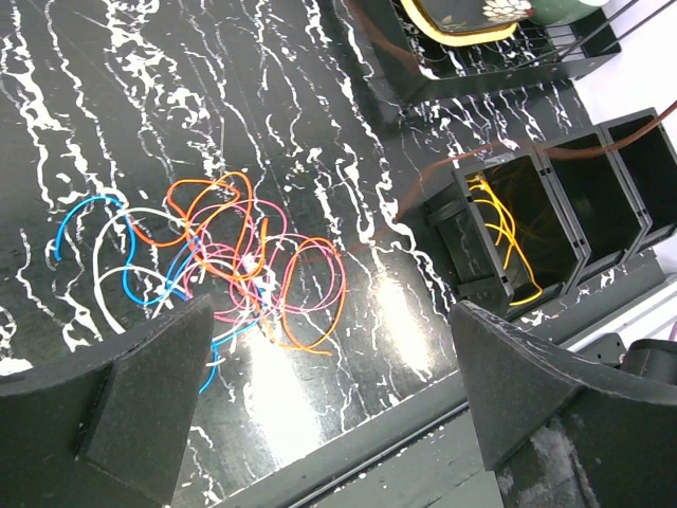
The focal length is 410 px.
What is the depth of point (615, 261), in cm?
53.1
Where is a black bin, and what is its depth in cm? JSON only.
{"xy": [555, 251], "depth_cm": 48.3}
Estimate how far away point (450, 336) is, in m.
0.470
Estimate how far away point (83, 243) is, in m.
0.369
